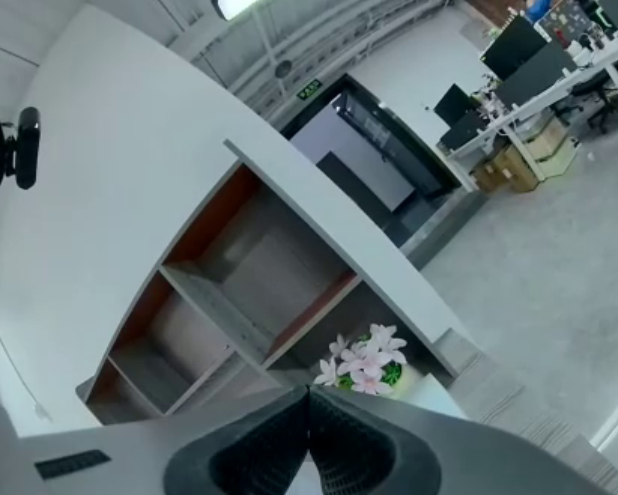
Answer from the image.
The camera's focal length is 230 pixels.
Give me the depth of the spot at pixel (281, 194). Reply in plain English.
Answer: Close to 36.5 cm.
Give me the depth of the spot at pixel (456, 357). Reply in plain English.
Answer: Close to 37.8 cm.
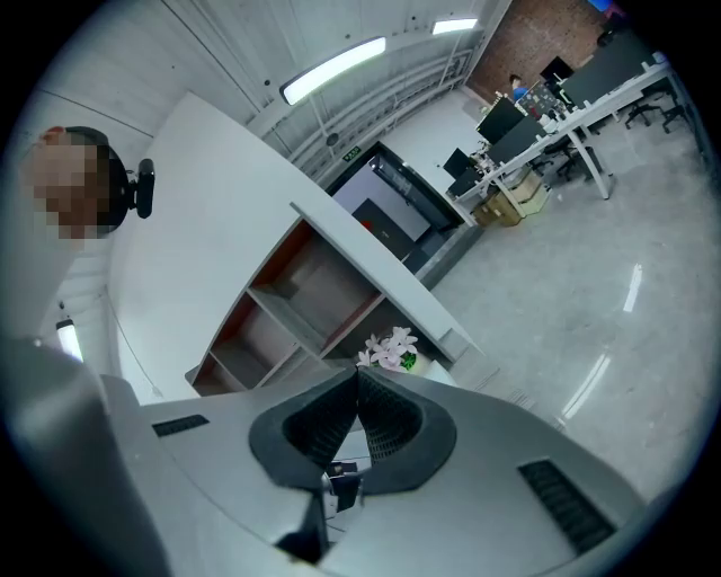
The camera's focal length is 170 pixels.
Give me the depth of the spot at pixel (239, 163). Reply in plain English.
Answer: Close to 50.2 cm.
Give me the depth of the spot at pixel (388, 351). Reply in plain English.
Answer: Close to 41.1 cm.
